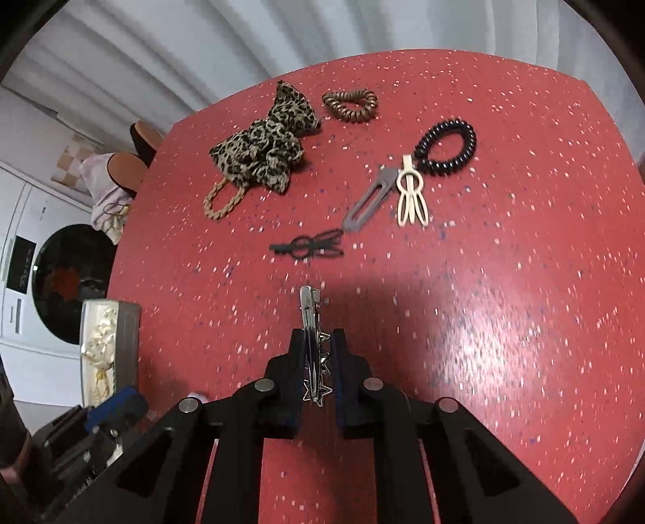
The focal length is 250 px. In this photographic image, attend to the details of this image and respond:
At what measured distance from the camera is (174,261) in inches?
9.75

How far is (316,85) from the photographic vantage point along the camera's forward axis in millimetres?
239

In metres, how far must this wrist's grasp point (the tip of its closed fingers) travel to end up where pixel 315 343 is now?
0.007

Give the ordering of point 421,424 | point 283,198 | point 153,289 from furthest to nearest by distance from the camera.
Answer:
point 153,289, point 283,198, point 421,424

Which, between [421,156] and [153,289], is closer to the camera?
[421,156]

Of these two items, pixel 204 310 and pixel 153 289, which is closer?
pixel 204 310

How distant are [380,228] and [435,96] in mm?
157

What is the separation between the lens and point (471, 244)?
0.14 metres

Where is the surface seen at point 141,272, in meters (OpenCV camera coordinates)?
(-0.239, -0.005, 0.279)

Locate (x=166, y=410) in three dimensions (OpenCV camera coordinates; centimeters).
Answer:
(-16.2, 14.5, 20.3)

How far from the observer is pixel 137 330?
9.80 inches

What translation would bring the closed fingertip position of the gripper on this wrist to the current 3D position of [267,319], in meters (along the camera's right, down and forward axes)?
(-0.037, -0.005, 0.051)

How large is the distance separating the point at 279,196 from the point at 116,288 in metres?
0.33

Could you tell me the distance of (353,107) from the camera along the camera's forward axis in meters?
0.20

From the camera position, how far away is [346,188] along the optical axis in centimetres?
18.2

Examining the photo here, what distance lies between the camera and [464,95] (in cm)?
15.9

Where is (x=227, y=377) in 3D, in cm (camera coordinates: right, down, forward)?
(-7.2, 8.3, 18.1)

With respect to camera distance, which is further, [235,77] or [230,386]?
[235,77]

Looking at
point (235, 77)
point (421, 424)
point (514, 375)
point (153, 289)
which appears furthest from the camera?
point (235, 77)

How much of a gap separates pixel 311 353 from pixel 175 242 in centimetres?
22.5

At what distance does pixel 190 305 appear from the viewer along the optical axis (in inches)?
8.60

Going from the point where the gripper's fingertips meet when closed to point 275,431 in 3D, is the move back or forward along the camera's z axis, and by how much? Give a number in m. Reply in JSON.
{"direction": "back", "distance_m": 0.064}

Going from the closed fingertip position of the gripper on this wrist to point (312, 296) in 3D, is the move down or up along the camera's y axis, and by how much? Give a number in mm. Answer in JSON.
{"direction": "up", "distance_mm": 26}

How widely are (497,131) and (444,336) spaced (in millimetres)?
176

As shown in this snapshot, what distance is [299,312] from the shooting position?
0.559 ft

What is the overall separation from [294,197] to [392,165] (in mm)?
84

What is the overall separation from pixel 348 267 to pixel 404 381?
0.268 feet
